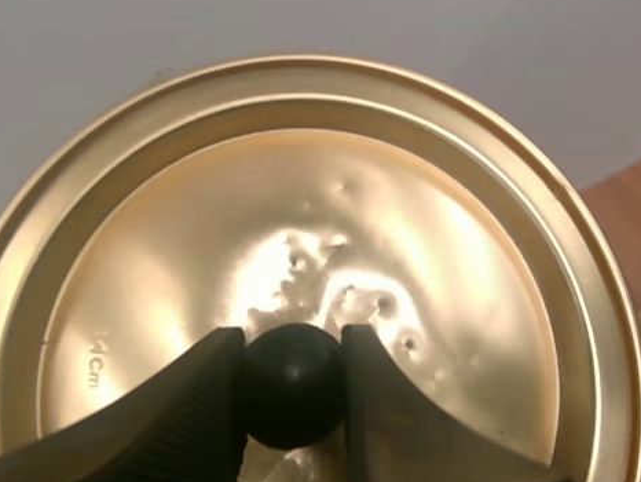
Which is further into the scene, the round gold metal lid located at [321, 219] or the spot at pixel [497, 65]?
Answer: The spot at pixel [497, 65].
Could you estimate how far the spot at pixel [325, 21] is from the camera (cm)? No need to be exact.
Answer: 31 cm.
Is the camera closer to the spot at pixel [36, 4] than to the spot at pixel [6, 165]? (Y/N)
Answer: Y.
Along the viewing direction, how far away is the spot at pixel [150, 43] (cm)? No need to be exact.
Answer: 28 cm.
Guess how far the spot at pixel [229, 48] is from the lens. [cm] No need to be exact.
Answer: 30 cm.
